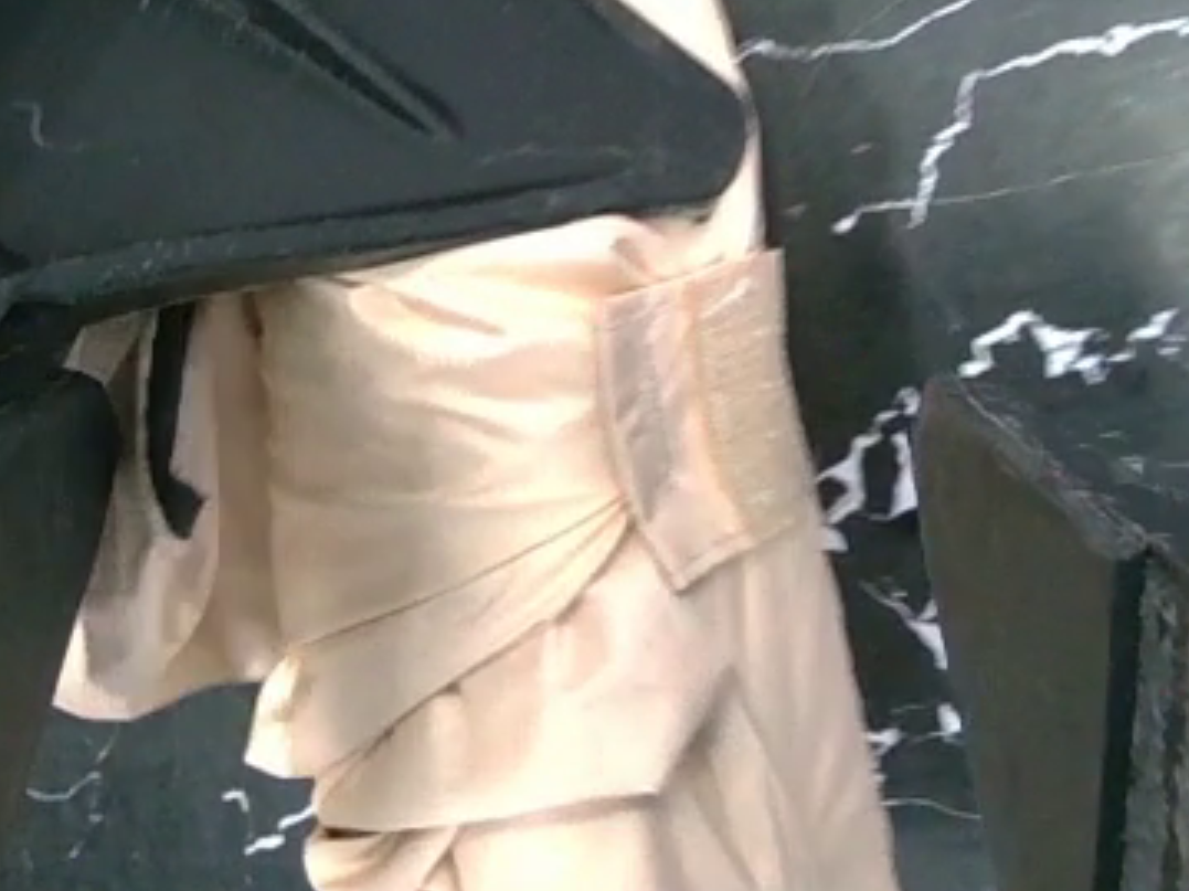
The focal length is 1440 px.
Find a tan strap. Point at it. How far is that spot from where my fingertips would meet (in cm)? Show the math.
Where the fingertips would meet: pixel (503, 403), depth ≈ 14.9 cm
Tan strap: pixel (717, 465), depth ≈ 14.8 cm
Ahead = object depth − fingertip depth = 14.8 − 14.9 = -0.1 cm
Right of the fingertips ≈ 2.2 cm
Down from the fingertips ≈ 0.6 cm
Straight-line distance = √(ahead² + right² + down²) = √((-0.1)² + 2.2² + 0.6²) = 2.3 cm
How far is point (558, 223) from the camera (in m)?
0.146
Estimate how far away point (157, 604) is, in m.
0.148
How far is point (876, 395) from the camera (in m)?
0.193
